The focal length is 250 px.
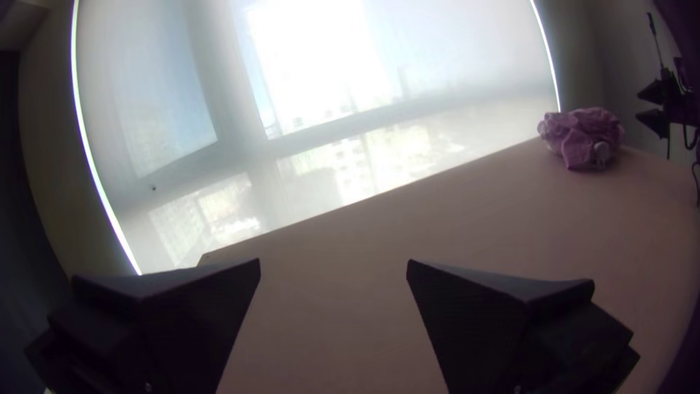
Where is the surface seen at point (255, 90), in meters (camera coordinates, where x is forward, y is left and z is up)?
(0.619, 0.210, 0.304)

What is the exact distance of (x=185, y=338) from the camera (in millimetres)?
54

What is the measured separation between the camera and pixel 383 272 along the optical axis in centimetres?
30.6

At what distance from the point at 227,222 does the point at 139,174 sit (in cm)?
33.4

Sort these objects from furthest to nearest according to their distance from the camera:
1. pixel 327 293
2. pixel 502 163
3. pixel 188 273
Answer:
pixel 502 163 → pixel 327 293 → pixel 188 273

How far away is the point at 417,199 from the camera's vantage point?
0.468 meters

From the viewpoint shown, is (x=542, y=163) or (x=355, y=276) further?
(x=542, y=163)

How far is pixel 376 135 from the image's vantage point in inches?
27.98

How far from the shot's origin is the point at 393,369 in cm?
17.6

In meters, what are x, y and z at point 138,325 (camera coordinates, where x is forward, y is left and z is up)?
(0.038, 0.043, -0.027)

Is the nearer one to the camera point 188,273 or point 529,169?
point 188,273

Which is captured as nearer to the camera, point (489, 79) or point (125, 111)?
point (125, 111)

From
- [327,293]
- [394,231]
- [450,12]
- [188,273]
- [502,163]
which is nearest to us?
[188,273]

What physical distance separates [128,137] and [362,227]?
74.2 centimetres

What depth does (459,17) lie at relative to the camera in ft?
2.051

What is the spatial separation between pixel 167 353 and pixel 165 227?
0.790m

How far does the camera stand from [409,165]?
0.743m

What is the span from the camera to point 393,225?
407 mm

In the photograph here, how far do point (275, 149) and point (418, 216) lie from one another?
0.437m

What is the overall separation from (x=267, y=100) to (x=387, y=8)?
1.572ft

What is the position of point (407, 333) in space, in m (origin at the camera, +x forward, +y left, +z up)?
(0.208, -0.072, -0.124)

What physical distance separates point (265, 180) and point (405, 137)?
1.419 ft

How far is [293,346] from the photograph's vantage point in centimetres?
23.2
